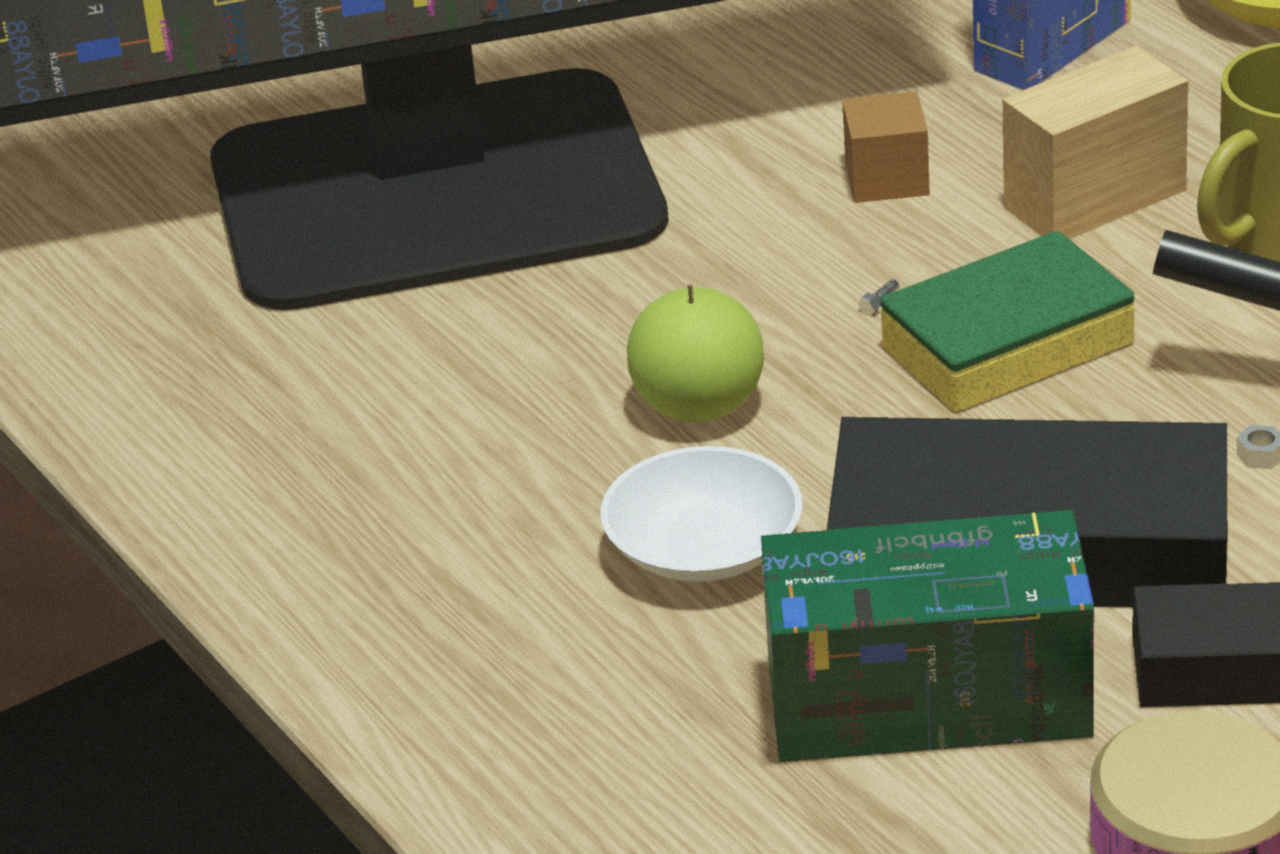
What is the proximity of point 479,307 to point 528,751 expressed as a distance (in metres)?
0.336

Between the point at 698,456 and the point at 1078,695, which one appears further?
the point at 698,456

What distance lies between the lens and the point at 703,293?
178.3 cm

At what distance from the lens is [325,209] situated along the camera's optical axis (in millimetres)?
1953

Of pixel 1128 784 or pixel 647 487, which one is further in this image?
pixel 647 487

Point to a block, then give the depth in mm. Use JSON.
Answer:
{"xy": [1095, 143], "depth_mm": 1878}

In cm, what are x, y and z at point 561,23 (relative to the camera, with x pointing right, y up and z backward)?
(-4.0, 20.5, -193.1)

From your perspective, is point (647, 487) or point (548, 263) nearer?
point (647, 487)

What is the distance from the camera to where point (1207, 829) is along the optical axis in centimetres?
150.1

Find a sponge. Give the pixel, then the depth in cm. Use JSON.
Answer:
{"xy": [1007, 320], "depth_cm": 179.7}

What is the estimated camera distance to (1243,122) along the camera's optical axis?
1.835 meters

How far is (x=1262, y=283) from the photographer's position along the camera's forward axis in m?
1.753

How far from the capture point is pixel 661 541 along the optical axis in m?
1.722

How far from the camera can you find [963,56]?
204.9 centimetres

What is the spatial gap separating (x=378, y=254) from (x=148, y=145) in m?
0.187

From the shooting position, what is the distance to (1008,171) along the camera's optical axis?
1910 millimetres

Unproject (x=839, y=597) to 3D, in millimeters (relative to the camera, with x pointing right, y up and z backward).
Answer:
(83, -71, -1575)

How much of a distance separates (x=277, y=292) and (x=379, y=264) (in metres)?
0.054

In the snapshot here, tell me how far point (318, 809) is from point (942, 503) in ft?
3.089
